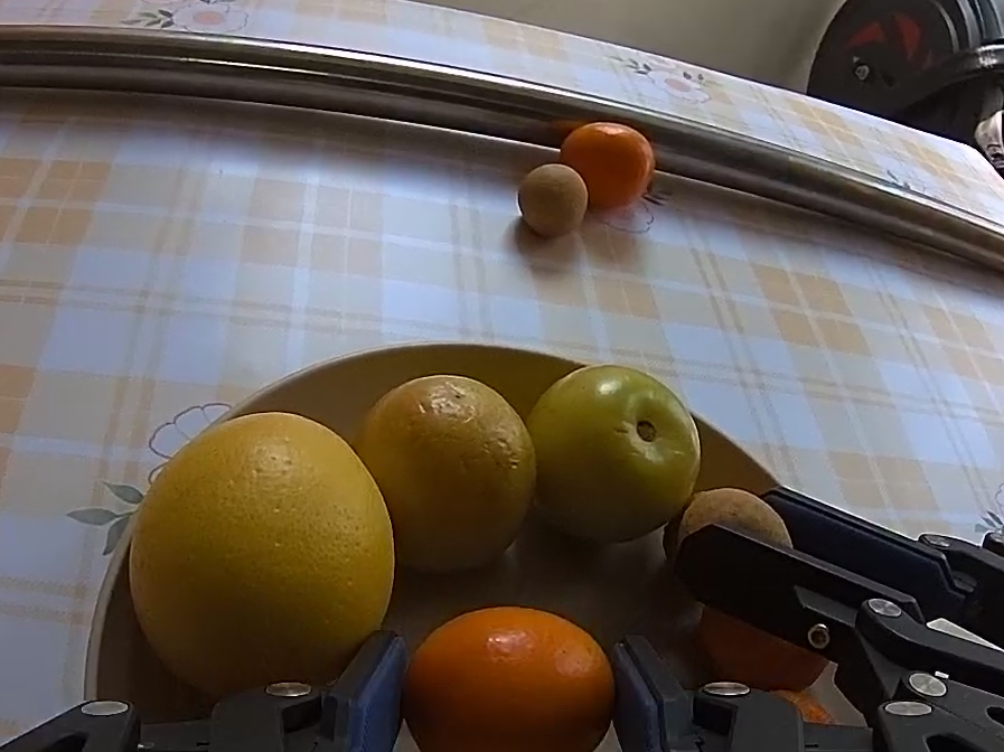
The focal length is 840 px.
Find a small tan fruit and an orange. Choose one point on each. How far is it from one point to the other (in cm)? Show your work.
Small tan fruit: at (553, 195), depth ≈ 30.5 cm
Orange: at (509, 689), depth ≈ 12.4 cm
Gap in the image plane ≈ 13.5 cm
Depth gap = 30.5 - 12.4 = 18.1 cm
Straight-line distance = sqrt(gap in the image plane^2 + depth gap^2) = sqrt(13.5^2 + 18.1^2) = 22.6 cm
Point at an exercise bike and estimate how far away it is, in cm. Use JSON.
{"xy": [932, 48], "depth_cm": 104.6}
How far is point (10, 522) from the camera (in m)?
0.187
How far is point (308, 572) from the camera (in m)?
0.149
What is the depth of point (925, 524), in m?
0.286
